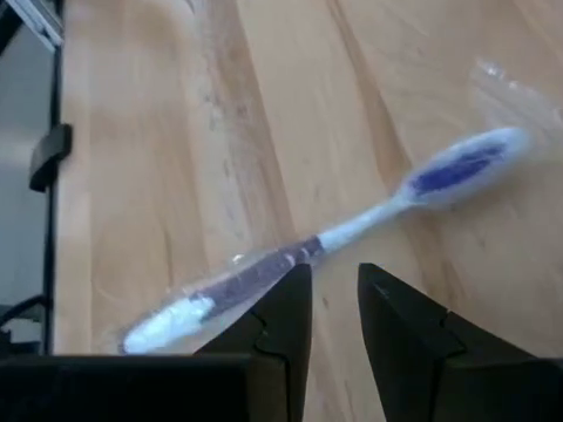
Prompt: So how far is point [165, 331] from the toothbrush at pixel [330, 238]?
Options: 41 millimeters | 21 millimeters | 81 millimeters
Response: 81 millimeters

Prompt: What distance separates point [277, 27] from the camera?
Options: 173 millimeters | 302 millimeters
Response: 173 millimeters

Prompt: distance from camera to the toothbrush at pixel [330, 238]?
Options: 90 millimeters | 129 millimeters | 268 millimeters | 186 millimeters
Response: 129 millimeters

Prompt: What's the z-distance of point [165, 331] from the camera?
Options: 1097 millimeters | 575 millimeters | 158 millimeters | 301 millimeters
Response: 158 millimeters

Prompt: What's the difference between how far point [197, 145] is and how far point [359, 84] is from the camera?
Options: 26 millimeters | 51 millimeters
Response: 51 millimeters

Prompt: Compared with point [445, 274], is point [294, 315] farther from the camera?
Options: No | Yes
Response: No

Prompt: how far away is point [406, 136] from the camera in this shot
Options: 734 millimeters | 122 millimeters | 404 millimeters | 222 millimeters
Response: 122 millimeters

